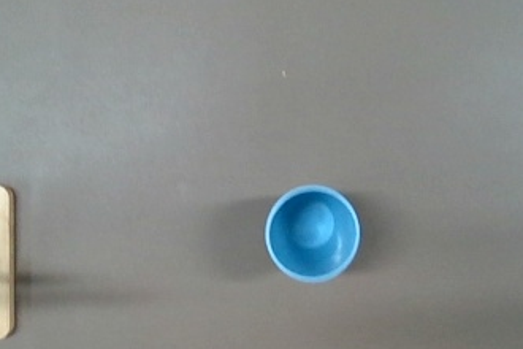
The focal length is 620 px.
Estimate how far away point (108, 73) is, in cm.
61.0
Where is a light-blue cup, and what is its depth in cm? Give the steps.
Position in the image: (311, 230)
Endpoints: (265, 233), (360, 233)
Span in the image = 360 − 265 = 95 px
Actual span ≈ 8.9 cm
Distance from the camera = focal length × actual span ÷ span in the image = 620 × 8.9 ÷ 95 = 58.1 cm
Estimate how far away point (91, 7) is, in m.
0.60
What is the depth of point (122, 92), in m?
0.61
